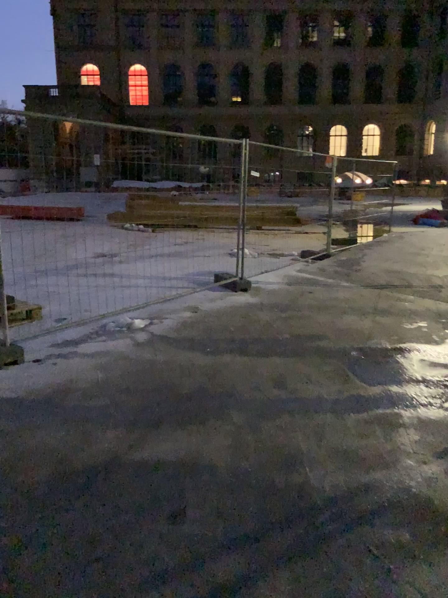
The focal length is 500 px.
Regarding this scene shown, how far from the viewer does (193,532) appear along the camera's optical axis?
2152 mm

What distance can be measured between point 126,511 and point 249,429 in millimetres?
1000

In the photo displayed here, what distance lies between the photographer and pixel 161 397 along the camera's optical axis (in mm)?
3467

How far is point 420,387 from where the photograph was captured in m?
3.72

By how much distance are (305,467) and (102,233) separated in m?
2.96

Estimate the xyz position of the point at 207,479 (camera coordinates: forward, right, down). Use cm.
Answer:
(254, -8, 95)

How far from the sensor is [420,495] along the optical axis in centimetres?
246

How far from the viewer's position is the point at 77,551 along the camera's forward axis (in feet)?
6.62

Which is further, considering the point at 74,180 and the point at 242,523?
the point at 74,180

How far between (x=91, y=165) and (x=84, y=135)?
10.4 inches

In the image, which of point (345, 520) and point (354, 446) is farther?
point (354, 446)

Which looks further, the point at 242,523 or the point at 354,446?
the point at 354,446

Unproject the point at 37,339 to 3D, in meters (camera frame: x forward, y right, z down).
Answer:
(4.35, -1.63, 0.41)

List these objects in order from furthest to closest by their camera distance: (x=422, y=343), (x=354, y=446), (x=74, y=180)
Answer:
(x=422, y=343), (x=74, y=180), (x=354, y=446)

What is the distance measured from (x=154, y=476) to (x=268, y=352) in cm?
206

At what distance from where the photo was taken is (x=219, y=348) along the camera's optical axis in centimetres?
448

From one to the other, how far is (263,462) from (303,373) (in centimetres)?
137

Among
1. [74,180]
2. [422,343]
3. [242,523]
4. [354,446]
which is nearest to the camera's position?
[242,523]

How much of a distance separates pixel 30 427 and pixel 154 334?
1.87 m

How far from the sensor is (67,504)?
7.53 feet

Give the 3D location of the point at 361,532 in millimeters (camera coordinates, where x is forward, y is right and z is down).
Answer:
(2182, 610, 1055)

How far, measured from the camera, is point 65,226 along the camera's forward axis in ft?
14.1

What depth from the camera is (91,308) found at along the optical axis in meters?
4.77
